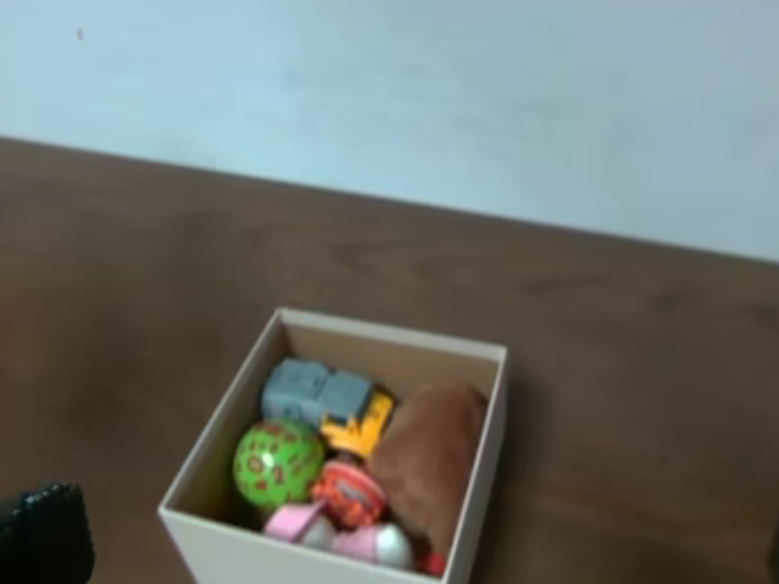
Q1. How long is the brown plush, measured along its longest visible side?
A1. 102 millimeters

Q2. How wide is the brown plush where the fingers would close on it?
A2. 68 millimeters

